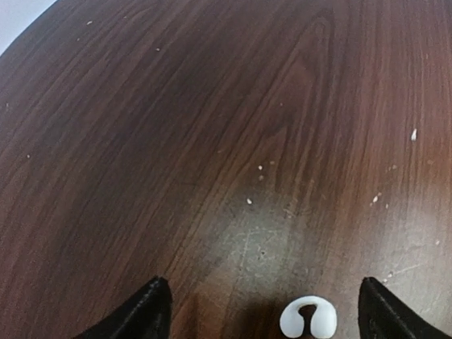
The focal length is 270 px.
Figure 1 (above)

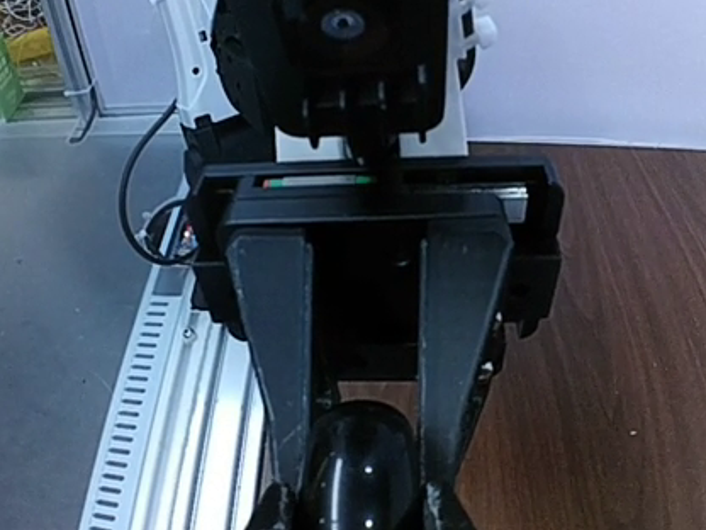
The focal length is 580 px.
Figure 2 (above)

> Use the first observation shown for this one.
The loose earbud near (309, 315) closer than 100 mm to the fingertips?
Yes
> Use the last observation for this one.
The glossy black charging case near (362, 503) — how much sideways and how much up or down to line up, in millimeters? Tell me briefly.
Translate 1 mm to the right and 10 mm up.
